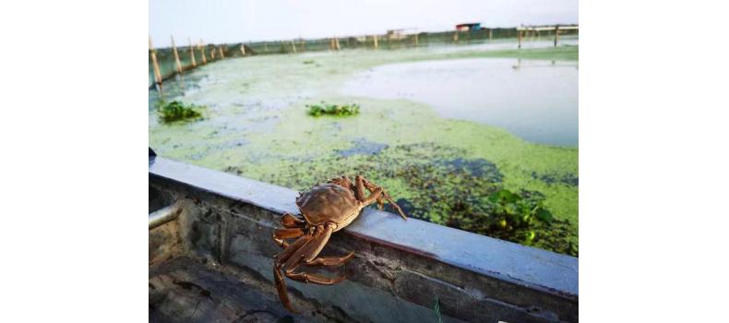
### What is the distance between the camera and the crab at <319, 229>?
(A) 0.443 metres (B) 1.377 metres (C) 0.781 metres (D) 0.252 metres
A

